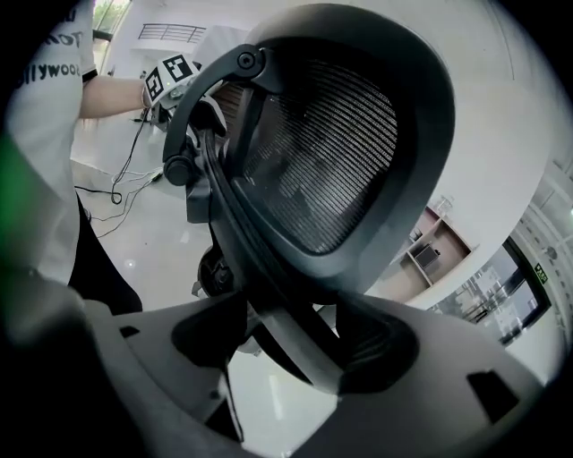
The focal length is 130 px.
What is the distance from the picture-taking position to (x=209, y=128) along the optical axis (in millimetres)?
244

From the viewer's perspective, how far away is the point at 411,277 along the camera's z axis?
61.9 cm

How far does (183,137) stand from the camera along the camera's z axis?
0.189 meters

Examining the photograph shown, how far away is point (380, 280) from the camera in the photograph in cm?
79.3

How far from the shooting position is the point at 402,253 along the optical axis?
0.662 meters

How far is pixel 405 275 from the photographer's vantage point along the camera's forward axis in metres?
0.657

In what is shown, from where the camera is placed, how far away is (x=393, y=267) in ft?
2.417
